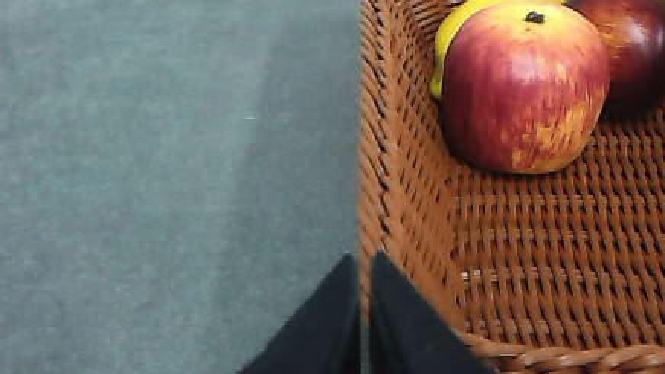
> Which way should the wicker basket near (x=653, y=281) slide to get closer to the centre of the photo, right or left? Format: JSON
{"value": "left"}
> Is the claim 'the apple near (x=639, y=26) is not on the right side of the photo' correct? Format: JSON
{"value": "no"}
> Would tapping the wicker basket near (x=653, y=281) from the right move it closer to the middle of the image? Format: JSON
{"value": "yes"}
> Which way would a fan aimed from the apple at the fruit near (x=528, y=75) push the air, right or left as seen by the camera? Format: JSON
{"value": "left"}
